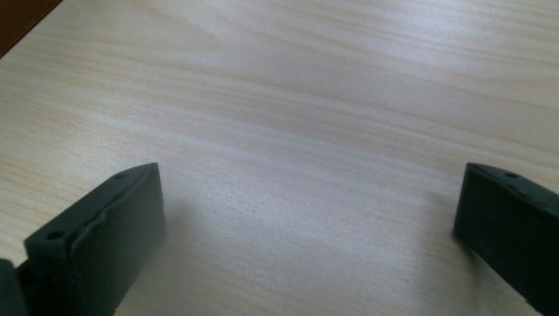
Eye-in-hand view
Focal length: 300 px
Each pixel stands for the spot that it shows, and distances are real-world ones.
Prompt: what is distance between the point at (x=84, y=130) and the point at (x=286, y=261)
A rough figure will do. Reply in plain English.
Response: distance from the point at (x=84, y=130) to the point at (x=286, y=261) is roughly 9 cm

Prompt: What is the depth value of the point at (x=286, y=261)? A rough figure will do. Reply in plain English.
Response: From where the picture was taken, the point at (x=286, y=261) is about 9 cm away.

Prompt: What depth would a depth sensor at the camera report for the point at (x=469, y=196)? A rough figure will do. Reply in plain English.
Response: In this image, the depth of the point at (x=469, y=196) is roughly 8 cm.

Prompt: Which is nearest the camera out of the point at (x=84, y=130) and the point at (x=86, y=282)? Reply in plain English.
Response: Of the point at (x=84, y=130) and the point at (x=86, y=282), the shallower in depth is the point at (x=86, y=282).

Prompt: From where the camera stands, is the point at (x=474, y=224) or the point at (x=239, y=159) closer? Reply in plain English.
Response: Between the point at (x=474, y=224) and the point at (x=239, y=159), the one closer to the camera is the point at (x=474, y=224).

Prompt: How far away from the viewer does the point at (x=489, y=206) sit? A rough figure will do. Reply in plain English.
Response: The point at (x=489, y=206) sits 7 cm from the camera.

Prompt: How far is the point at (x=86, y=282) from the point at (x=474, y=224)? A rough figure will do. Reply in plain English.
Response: Going straight from the point at (x=86, y=282) to the point at (x=474, y=224) covers 9 cm.

